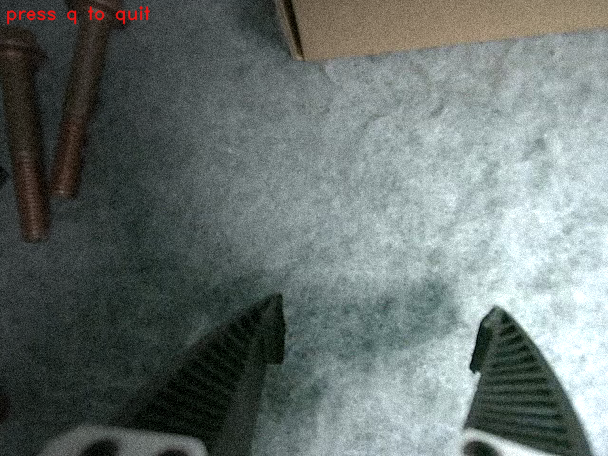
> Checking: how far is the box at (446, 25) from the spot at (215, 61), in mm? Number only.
78
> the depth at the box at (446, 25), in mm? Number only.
133
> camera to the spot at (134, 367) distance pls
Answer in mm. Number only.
139
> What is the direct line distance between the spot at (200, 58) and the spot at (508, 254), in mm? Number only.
123
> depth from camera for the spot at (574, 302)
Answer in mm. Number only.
131
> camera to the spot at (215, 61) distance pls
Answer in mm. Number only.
151
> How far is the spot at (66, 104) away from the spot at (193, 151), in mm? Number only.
45
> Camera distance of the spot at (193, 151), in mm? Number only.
146
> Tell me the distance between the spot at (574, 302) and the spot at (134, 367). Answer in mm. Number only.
139
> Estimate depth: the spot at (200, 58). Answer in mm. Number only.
151
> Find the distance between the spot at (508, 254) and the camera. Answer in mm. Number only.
134
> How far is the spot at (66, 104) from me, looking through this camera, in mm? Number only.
145
